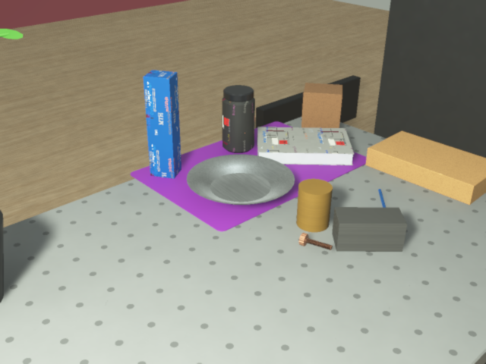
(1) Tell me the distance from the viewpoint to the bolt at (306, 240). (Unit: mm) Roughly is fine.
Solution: approx. 855mm
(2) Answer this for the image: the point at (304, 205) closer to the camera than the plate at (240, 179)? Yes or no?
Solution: yes
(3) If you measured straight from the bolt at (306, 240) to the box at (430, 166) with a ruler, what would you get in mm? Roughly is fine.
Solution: approx. 310mm
